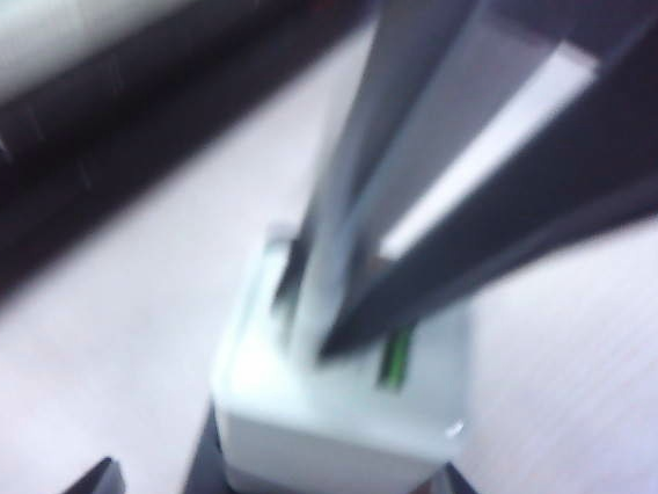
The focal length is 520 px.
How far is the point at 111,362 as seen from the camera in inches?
7.27

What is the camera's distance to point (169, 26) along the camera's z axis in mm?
216

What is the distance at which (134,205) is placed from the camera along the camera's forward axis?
213 millimetres

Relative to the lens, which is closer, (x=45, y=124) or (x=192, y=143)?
(x=45, y=124)

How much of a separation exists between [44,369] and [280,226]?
0.103 metres

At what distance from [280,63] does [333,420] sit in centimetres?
20.5

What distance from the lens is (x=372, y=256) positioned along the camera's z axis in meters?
0.082

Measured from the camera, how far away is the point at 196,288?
205mm

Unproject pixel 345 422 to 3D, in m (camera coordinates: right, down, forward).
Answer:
(0.003, 0.028, 0.084)

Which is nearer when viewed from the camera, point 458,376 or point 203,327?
point 458,376

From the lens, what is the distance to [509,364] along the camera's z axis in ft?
0.661

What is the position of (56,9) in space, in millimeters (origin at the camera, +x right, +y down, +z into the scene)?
(-93, -81, 180)

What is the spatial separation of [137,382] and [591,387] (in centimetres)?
16.7

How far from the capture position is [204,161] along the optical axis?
0.235 metres

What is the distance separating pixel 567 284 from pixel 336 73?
0.159m

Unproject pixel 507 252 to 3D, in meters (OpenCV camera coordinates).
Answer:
(0.022, 0.001, 0.065)

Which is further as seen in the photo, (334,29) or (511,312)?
(334,29)

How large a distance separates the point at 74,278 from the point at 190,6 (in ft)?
0.402

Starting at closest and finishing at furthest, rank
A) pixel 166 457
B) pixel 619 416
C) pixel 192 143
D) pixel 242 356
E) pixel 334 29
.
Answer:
pixel 242 356
pixel 166 457
pixel 619 416
pixel 192 143
pixel 334 29

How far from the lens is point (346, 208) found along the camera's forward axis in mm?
69

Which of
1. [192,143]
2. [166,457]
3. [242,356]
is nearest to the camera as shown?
[242,356]

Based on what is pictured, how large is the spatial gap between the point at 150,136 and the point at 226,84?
0.045 metres

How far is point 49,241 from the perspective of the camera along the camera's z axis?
0.612 ft
